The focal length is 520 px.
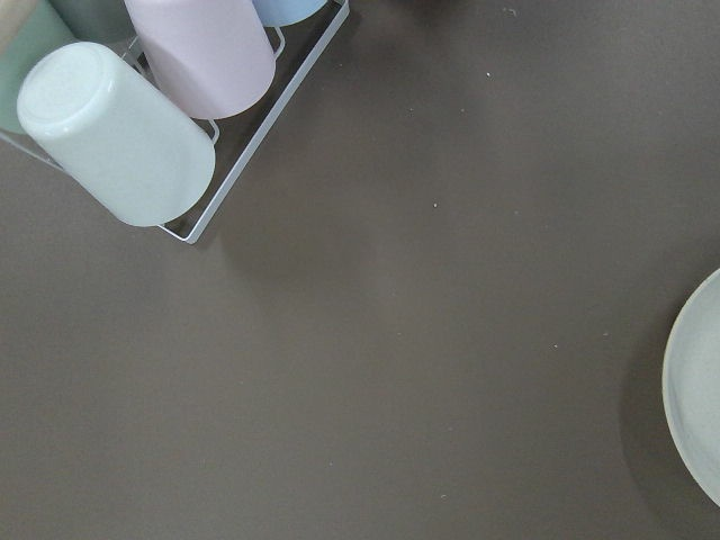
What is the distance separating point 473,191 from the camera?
0.391 metres

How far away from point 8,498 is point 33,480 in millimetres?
23

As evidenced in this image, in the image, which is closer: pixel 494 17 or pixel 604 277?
pixel 604 277

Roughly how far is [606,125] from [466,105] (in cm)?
10.5

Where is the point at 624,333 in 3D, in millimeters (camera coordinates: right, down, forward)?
(187, 43, 371)

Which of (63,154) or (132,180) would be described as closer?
(63,154)

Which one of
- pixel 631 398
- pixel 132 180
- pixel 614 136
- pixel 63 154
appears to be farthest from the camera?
pixel 614 136

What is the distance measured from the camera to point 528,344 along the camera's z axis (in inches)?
14.74

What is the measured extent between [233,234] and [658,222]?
31.4 centimetres

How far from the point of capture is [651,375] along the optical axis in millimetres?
366

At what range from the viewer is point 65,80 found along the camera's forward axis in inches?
9.89

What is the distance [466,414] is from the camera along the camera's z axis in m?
0.372

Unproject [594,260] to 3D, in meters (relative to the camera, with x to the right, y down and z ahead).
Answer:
(0.169, -0.009, 0.378)

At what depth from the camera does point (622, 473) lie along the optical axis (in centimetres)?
35.9

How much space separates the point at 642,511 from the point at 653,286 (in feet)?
0.508

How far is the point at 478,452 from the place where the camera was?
36.8cm

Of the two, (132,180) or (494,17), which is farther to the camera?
(494,17)

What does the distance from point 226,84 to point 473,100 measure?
0.191 meters

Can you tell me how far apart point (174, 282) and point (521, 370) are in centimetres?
26.5

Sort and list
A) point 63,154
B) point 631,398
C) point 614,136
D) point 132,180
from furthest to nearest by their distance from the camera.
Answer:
point 614,136 → point 631,398 → point 132,180 → point 63,154

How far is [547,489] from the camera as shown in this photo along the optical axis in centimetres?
36.1

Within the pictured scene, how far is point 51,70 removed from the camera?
10.03 inches

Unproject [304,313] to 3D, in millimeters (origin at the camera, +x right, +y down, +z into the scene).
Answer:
(-42, 30, 389)
